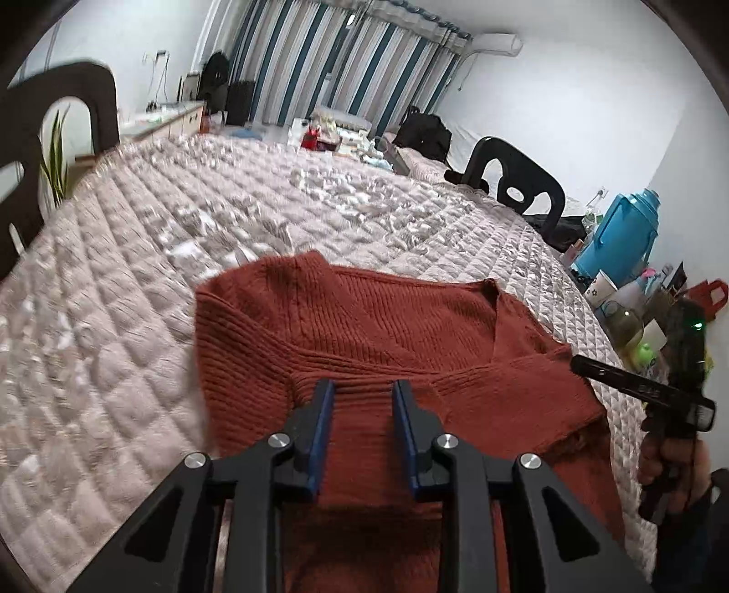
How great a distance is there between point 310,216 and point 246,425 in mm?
220

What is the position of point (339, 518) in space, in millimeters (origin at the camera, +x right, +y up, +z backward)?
(-8, -78, -86)

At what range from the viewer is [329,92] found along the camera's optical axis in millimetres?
3017

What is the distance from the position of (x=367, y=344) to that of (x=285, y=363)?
5.5 centimetres

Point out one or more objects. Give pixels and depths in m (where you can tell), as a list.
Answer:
- rust sweater [364,329]: 0.180 m
- quilted cover [114,319]

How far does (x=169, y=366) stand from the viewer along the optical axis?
12.4 centimetres

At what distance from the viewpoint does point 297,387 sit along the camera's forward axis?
0.422 feet

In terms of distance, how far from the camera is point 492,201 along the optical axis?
0.599 meters

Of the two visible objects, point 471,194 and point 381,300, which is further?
point 471,194

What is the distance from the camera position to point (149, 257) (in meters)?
0.164

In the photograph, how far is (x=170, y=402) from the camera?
0.371 ft

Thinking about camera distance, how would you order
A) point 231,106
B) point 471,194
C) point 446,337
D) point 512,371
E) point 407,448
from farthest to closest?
1. point 231,106
2. point 471,194
3. point 446,337
4. point 512,371
5. point 407,448

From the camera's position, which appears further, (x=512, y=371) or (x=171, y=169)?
(x=171, y=169)

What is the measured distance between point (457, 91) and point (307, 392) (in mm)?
4486

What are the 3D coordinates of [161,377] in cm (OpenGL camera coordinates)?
(-10.5, -3.3, -11.9)

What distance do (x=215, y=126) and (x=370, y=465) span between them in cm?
347.4

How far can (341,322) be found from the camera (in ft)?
0.579

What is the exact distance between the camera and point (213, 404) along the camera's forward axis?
10.6 centimetres
